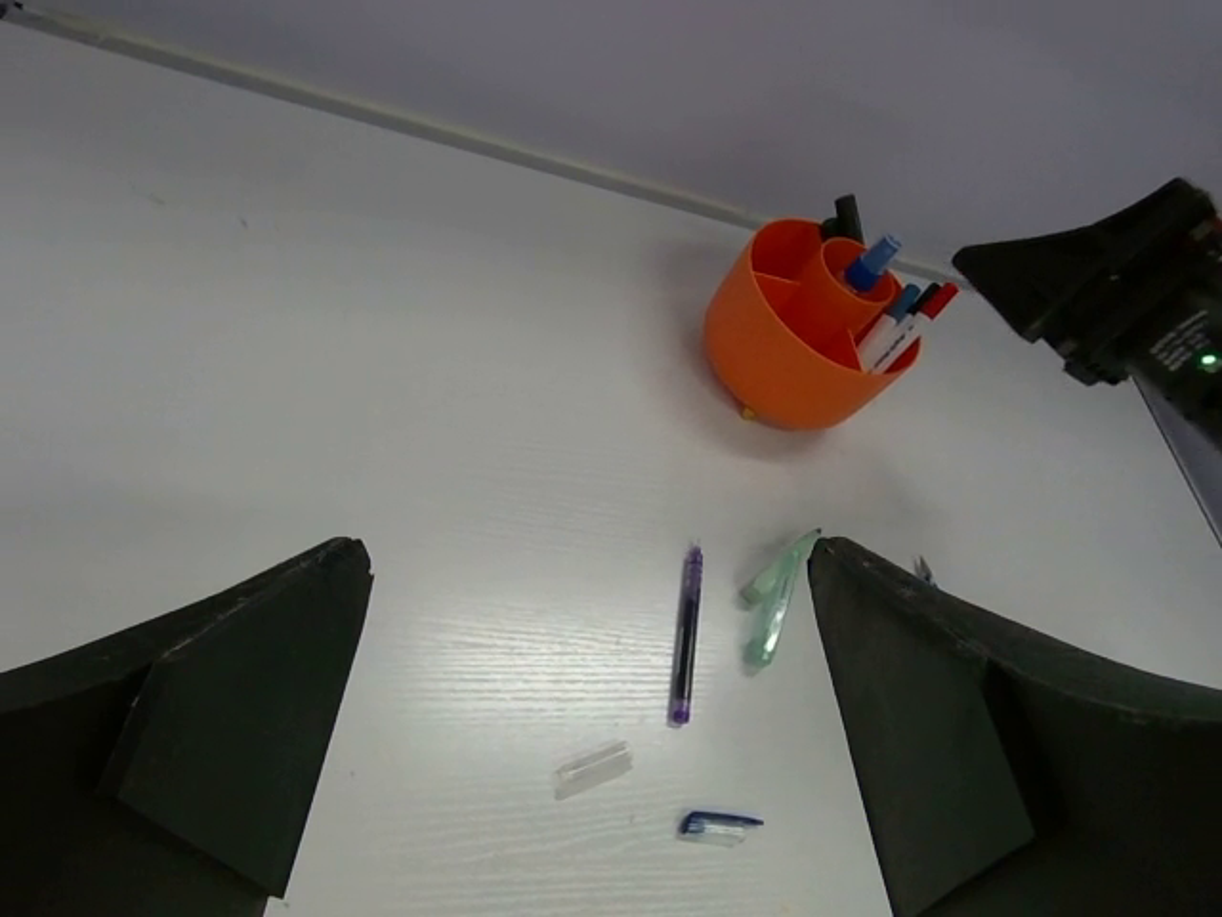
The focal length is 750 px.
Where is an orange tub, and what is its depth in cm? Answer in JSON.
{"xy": [783, 325], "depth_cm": 49.7}
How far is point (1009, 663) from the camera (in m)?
0.08
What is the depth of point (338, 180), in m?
0.54
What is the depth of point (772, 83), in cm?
62.5
